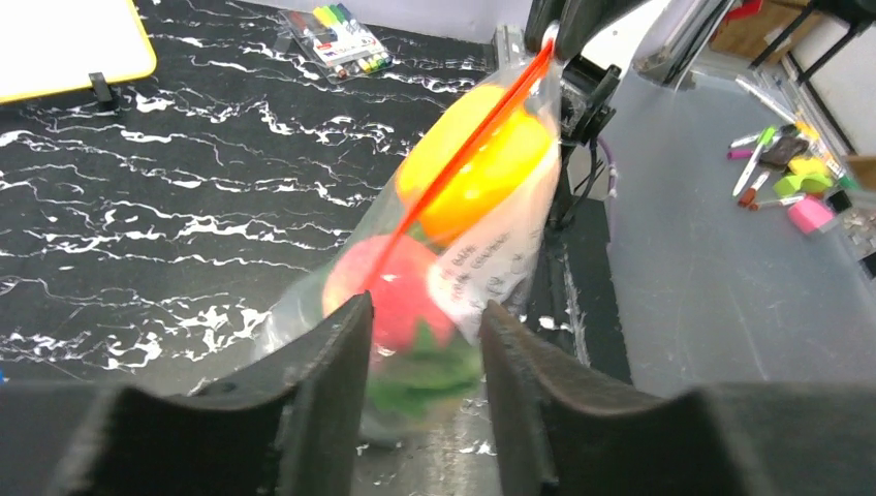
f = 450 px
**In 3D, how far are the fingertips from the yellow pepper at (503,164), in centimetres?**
6.8

